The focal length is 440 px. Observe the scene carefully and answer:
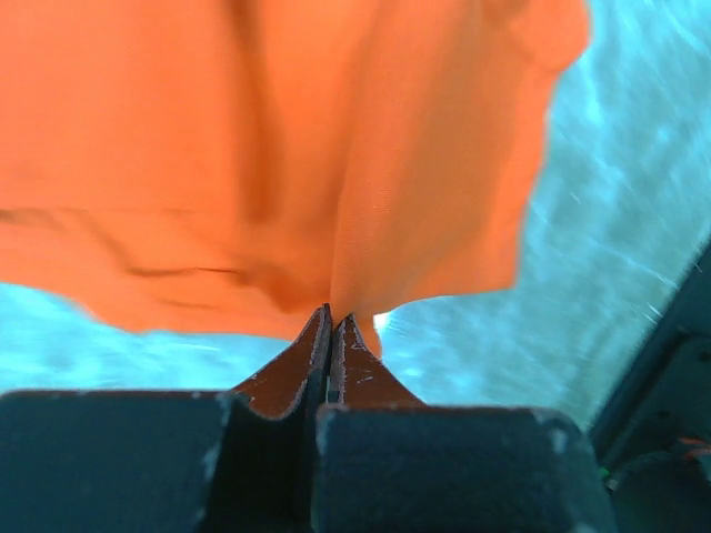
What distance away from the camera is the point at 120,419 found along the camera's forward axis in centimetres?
3.3

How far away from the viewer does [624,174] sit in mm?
219

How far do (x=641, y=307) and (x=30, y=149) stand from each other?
12.65 inches

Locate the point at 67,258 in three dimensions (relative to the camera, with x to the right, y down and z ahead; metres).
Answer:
(-0.141, -0.005, 0.212)

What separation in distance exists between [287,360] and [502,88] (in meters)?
0.166

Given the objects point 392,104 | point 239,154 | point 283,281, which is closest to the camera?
point 392,104

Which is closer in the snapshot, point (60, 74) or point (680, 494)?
point (60, 74)

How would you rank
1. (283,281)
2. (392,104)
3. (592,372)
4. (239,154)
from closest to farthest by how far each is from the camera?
(392,104) → (239,154) → (283,281) → (592,372)

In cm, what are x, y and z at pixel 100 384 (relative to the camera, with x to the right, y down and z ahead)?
(-13.8, 6.3, 23.4)

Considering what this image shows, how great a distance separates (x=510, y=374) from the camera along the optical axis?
9.82 inches

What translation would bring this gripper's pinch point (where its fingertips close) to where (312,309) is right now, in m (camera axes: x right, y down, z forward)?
(-0.015, 0.003, 0.073)

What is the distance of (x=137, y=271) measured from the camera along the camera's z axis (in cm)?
21.3

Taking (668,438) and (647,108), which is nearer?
(647,108)

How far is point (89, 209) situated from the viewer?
205 millimetres

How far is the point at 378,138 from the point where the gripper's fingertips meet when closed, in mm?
81

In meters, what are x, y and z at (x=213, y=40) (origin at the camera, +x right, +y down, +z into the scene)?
(-0.059, -0.097, 0.182)

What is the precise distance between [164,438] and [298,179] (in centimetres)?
18.3

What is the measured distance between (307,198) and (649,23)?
0.177m

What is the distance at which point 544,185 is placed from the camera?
0.218 meters

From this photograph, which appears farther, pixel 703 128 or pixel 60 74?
pixel 703 128

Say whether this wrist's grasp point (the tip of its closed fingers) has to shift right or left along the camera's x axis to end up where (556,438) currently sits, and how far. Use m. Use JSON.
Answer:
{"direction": "right", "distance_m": 0.021}

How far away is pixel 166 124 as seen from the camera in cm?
19.6

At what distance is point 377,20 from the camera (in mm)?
178

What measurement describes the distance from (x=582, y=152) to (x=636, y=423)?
0.534 ft

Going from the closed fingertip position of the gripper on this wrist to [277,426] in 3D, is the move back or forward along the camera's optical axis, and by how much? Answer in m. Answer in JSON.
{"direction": "back", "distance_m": 0.107}

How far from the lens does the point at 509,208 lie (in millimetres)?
217

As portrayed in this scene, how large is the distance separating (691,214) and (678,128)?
4.7cm
